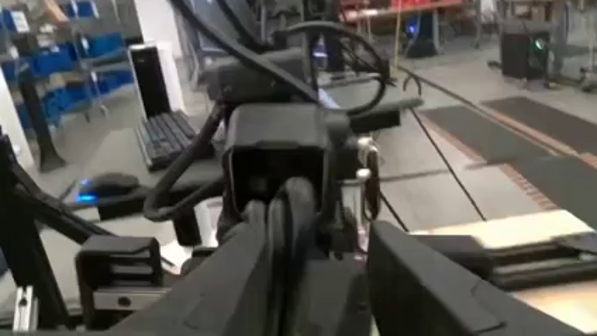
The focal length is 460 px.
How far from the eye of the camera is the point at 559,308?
55.6 centimetres

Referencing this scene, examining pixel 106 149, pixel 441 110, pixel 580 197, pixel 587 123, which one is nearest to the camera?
pixel 106 149

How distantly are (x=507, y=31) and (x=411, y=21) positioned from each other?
3.223 ft

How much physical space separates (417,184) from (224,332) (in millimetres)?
2944

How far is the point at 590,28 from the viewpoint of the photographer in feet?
14.287

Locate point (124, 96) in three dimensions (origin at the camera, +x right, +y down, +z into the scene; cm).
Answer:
(-211.1, -87.1, 536.8)

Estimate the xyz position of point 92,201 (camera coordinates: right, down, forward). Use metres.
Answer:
(-0.420, 0.069, 0.899)

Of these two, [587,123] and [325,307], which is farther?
[587,123]

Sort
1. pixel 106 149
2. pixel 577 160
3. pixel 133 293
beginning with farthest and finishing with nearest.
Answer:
pixel 577 160
pixel 106 149
pixel 133 293

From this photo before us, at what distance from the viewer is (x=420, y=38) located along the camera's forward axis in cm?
500.6

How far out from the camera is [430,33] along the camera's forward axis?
4.993 metres

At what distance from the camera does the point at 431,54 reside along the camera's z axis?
16.682 ft

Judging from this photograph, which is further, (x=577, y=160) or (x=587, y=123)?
(x=587, y=123)

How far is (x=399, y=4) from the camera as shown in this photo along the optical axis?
4.852 m

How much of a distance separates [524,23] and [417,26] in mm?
1052

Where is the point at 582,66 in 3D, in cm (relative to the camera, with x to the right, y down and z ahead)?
(271.5, -97.5, 446.4)

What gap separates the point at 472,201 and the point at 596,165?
0.869m

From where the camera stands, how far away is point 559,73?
15.085 feet

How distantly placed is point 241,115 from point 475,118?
13.321ft

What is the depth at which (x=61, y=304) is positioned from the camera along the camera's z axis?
578mm

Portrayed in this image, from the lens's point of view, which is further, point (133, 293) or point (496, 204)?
point (496, 204)

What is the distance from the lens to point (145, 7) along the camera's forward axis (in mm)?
4783

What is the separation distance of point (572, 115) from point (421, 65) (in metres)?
1.858
